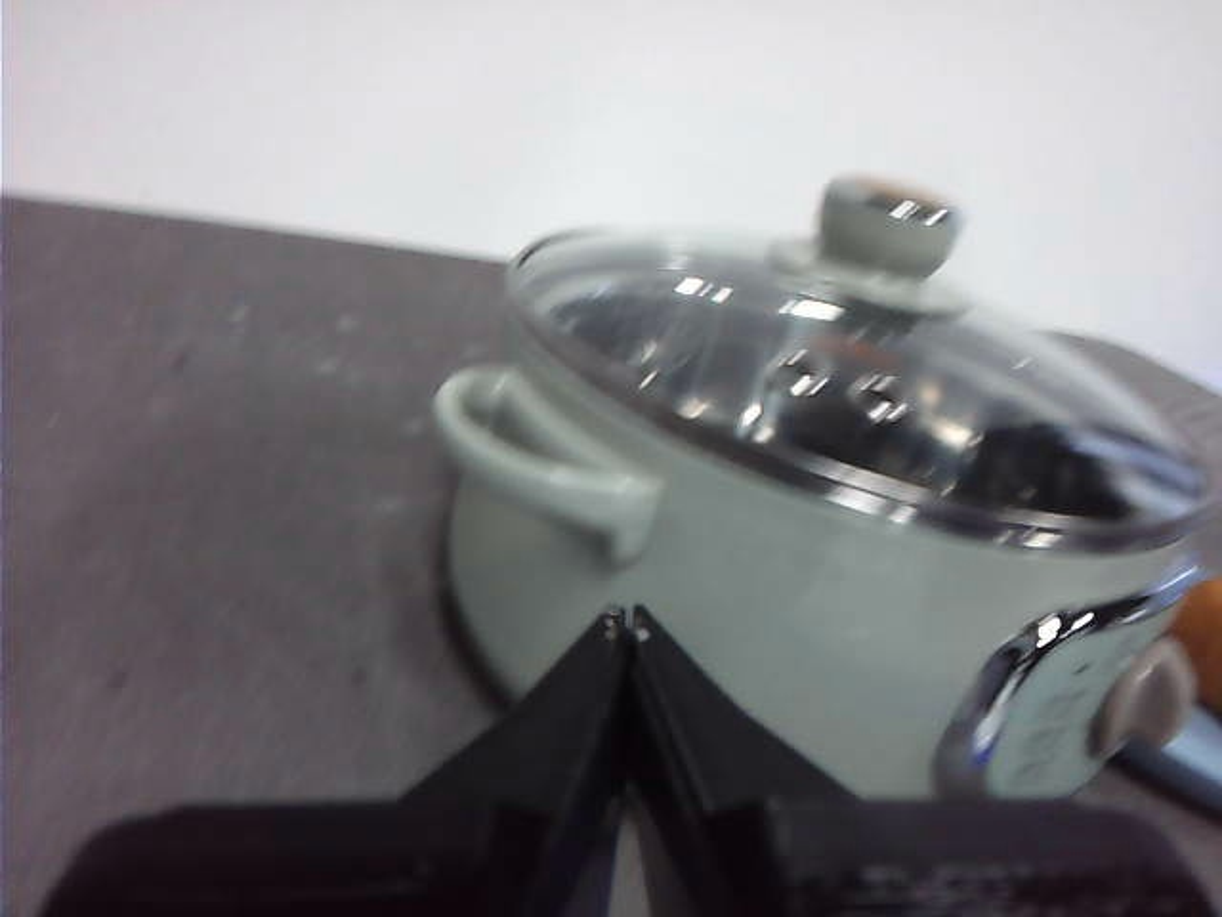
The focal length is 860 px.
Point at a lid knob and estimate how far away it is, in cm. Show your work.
Location: (888, 228)
Endpoints: (822, 211), (952, 244)
Size in the image = sqrt((952 - 822)^2 + (244 - 211)^2) = 134 px
True size ≈ 4.2 cm
Distance from the camera = focal length * true size / size in the image = 860 * 4.2 / 134 = 27.0 cm
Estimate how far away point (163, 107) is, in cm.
65.1
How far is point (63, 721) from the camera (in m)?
0.266
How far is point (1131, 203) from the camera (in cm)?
103.7
